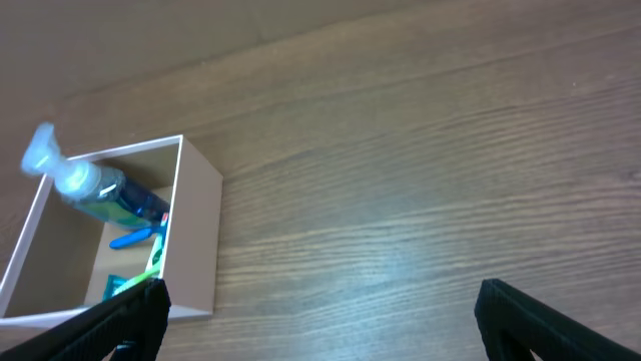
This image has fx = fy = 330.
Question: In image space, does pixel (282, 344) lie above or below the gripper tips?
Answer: Below.

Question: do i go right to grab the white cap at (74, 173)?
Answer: No.

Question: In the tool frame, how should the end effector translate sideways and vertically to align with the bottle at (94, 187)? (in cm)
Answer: Left 25 cm, down 8 cm.

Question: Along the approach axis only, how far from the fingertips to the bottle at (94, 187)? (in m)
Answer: 0.24 m.

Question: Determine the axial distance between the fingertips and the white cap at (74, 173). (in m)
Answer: 0.24 m.

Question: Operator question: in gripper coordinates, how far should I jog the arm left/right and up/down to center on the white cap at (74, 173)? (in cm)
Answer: Left 26 cm, down 7 cm.

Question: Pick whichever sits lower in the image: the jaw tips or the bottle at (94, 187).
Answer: The jaw tips.

